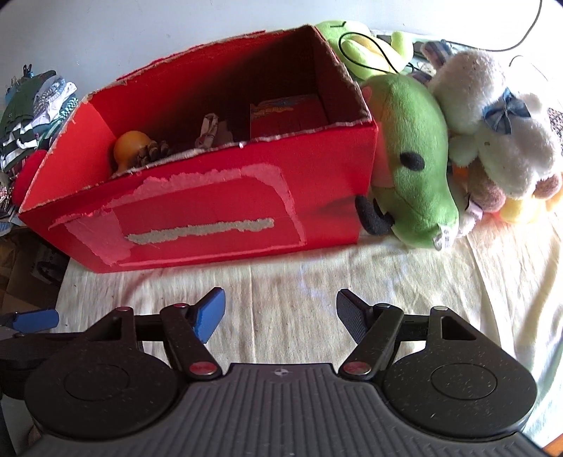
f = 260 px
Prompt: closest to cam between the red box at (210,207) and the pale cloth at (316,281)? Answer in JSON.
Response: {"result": "red box"}

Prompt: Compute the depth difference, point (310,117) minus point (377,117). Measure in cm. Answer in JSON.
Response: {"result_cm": 11.0}

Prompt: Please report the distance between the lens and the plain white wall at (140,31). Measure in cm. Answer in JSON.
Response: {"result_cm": 47.6}

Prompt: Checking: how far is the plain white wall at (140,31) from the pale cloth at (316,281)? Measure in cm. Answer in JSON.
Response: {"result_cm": 74.9}

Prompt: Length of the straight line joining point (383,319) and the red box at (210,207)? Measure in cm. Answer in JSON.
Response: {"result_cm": 12.8}

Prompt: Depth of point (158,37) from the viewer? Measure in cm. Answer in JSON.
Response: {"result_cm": 50.4}

